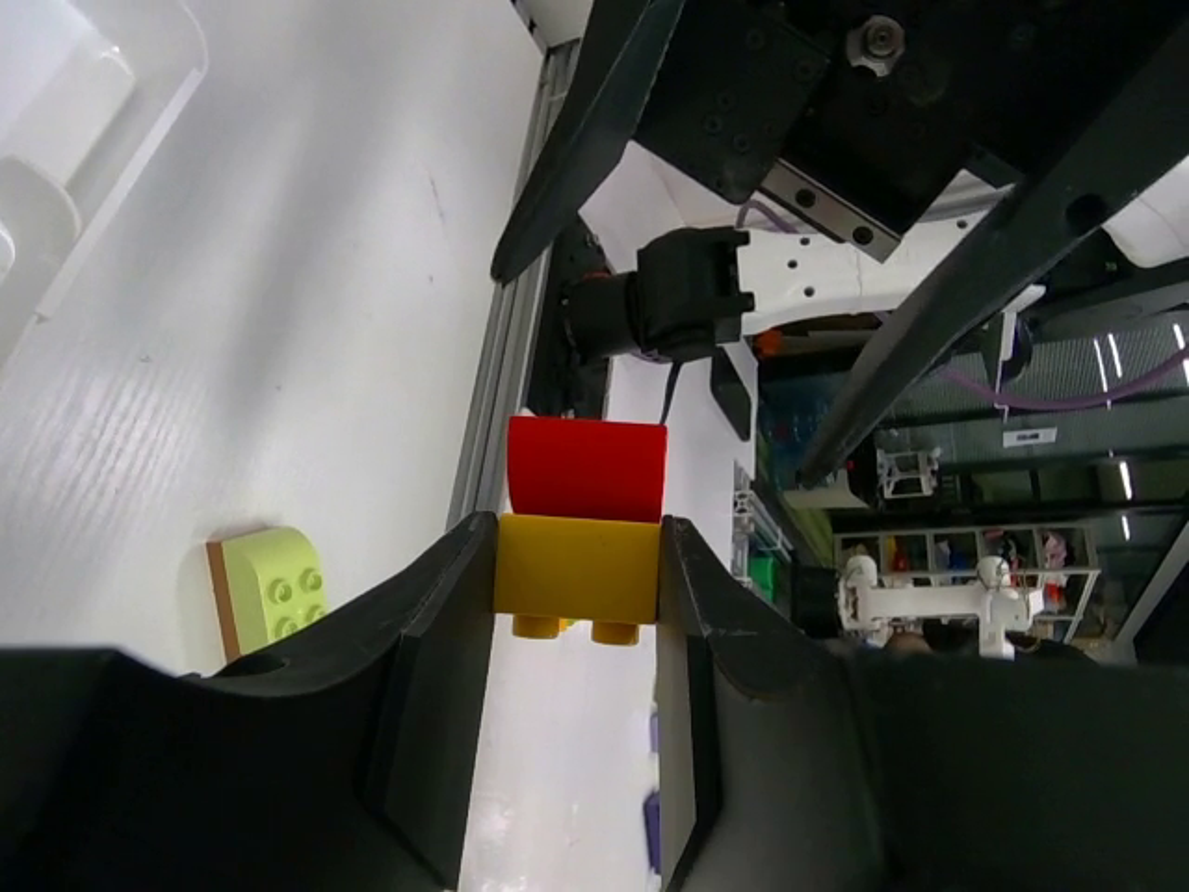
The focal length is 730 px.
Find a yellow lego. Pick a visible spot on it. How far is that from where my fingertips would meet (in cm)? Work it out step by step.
Where the fingertips would meet: pixel (564, 534), depth: about 14.9 cm
Yellow lego: pixel (571, 567), depth: about 14.0 cm
Ahead = object depth - fingertip depth = 14.0 - 14.9 = -0.9 cm
Right of the fingertips: about 0.2 cm
Down from the fingertips: about 0.5 cm
Total distance = sqrt(ahead^2 + right^2 + down^2) = sqrt((-0.9)^2 + 0.2^2 + 0.5^2) = 1.0 cm
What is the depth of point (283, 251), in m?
0.35
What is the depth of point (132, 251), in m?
0.28
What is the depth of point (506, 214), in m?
0.54
